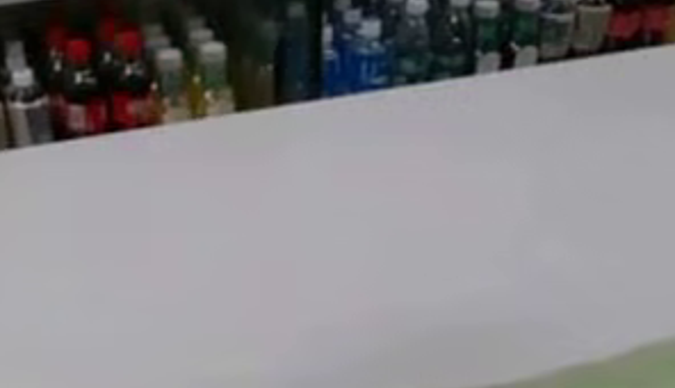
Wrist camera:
extra camera distance the spot at (516, 23) compared to the spot at (655, 211): 40 in
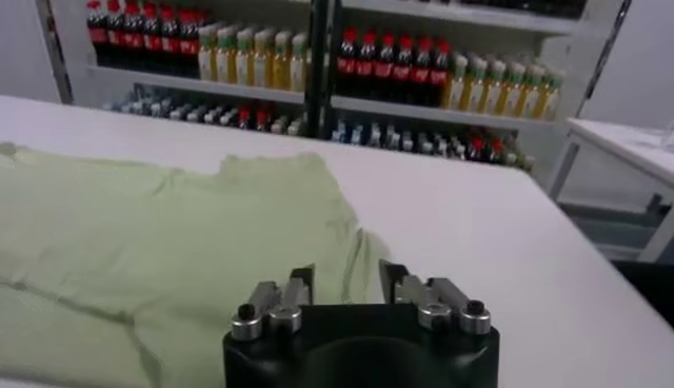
extra camera distance the spot at (132, 20) compared to the spot at (340, 293): 38 in
